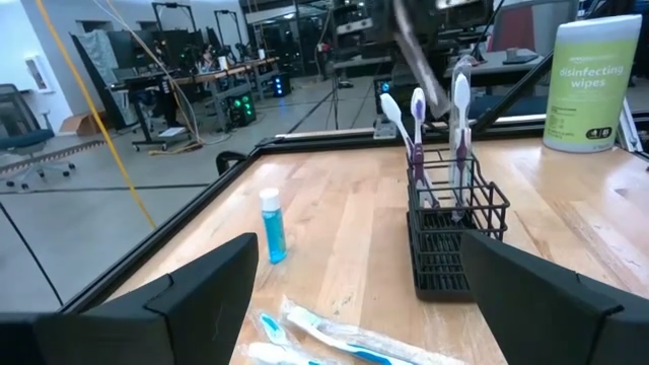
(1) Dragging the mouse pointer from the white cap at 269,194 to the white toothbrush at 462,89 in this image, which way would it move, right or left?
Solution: right
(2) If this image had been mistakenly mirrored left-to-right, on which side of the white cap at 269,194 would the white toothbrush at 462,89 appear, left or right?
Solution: left
